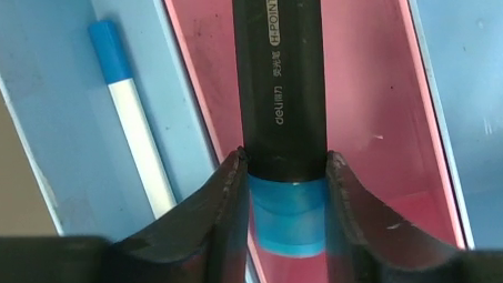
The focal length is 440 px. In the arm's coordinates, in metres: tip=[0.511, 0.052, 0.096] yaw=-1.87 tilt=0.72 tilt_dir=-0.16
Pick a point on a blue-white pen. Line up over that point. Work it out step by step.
Blue-white pen: pixel (114, 62)
Going straight down, the gripper lands at: (287, 160)
Offset right in the picture ~ -0.092 m
Offset up in the picture ~ 0.030 m
Picture right, in the arm's axes = (cos(yaw), sin(yaw)) = (cos(-1.87), sin(-1.87)) = (-0.295, -0.956)
Picture up, in the arm's axes = (-sin(yaw), cos(yaw)) = (0.956, -0.295)
Move = offset right * picture right + offset up * picture up = -0.092 * (-0.295, -0.956) + 0.030 * (0.956, -0.295) = (0.056, 0.079) m
Target = tip + move = (0.511, 0.052) + (0.056, 0.079) = (0.567, 0.131) m
Distance to move = sqrt(0.056**2 + 0.079**2) = 0.097 m
Lined up before moving (within 0.02 m)? 0.097 >= 0.02, so no
